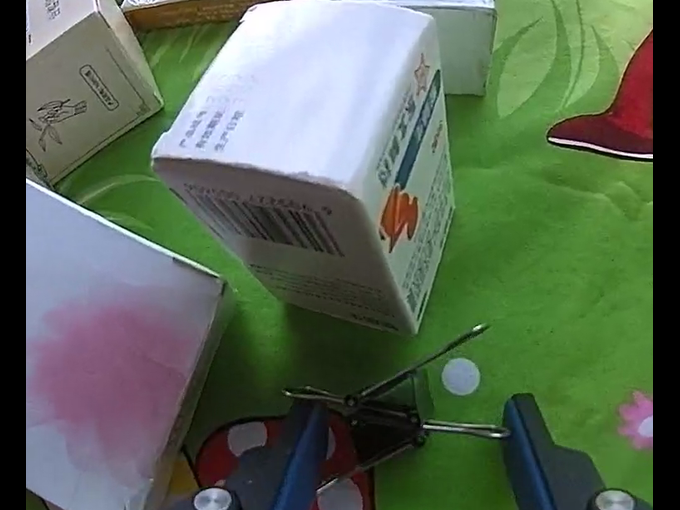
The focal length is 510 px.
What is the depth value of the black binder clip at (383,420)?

That's 4.4 in.

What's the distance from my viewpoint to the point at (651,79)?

Around 6.0 in.

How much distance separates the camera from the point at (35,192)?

About 4.2 in from the camera.

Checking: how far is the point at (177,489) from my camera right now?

I'd say 5.0 in.

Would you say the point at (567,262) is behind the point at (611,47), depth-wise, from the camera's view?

No.

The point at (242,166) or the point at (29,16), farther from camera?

The point at (29,16), it's more distant.

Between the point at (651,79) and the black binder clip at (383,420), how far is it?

I'd say 5.8 in.

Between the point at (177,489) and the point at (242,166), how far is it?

Close to 3.9 in.

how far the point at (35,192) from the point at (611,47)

Estimated: 7.5 in.

